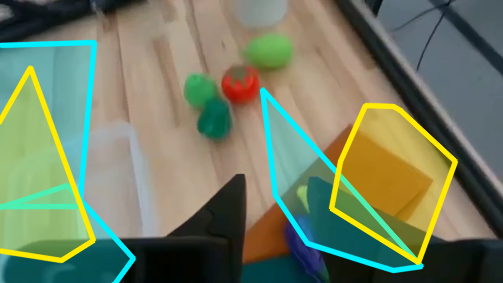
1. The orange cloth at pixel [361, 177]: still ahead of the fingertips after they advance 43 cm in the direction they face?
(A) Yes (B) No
B
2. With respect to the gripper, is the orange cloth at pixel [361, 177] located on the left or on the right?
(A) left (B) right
B
